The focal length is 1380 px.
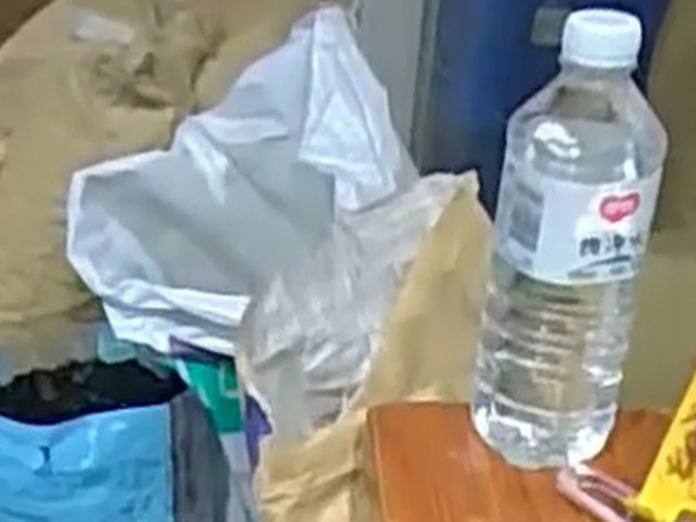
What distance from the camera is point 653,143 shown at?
0.596 m

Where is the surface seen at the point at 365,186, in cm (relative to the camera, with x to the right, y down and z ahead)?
(1.3, -5.8, 108.7)

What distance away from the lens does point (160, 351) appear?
1.083m

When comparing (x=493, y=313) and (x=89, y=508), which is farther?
(x=89, y=508)

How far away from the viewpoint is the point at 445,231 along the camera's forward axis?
1.021 m

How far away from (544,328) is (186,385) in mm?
454

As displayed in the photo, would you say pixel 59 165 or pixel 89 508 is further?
pixel 59 165

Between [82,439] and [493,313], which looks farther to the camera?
[82,439]

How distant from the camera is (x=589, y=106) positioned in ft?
2.030

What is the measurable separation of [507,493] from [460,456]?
0.117 feet

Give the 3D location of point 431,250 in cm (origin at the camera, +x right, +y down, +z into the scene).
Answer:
(5.9, -0.7, 101.3)

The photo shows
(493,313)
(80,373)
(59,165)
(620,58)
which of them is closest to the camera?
(620,58)

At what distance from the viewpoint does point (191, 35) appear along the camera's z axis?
158.1cm

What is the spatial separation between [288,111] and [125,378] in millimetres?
260

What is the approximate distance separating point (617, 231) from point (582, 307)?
0.155 feet

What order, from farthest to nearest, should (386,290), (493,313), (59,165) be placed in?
(59,165)
(386,290)
(493,313)

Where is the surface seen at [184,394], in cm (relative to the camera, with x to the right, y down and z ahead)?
(-12.7, 10.4, 106.1)

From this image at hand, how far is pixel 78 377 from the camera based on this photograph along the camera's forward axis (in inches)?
44.31

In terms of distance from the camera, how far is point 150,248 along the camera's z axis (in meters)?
1.135

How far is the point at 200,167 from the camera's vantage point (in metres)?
1.137

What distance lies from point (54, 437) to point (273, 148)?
297mm

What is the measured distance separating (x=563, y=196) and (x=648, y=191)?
3.7cm

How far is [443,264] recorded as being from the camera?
3.251ft
